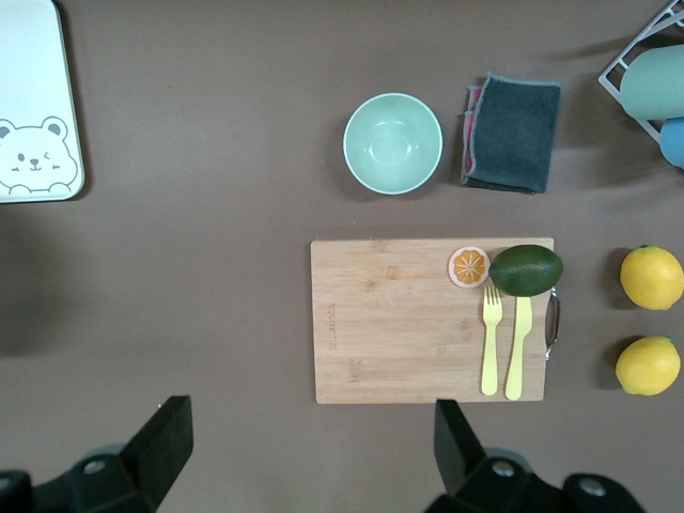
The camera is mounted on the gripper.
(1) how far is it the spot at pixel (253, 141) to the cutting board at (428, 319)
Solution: Close to 34.1 centimeters.
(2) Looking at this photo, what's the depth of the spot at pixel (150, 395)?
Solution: Depth: 62.1 centimeters.
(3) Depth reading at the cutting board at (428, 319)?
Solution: Looks like 57.7 centimeters.
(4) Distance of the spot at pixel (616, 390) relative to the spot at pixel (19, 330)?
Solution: About 88.7 centimeters apart.
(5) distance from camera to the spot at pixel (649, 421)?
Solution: The camera is 60.9 centimeters from the spot at pixel (649, 421).
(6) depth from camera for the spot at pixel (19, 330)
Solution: The depth is 60.9 centimeters.
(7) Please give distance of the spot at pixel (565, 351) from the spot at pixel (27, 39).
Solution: I get 85.0 centimeters.
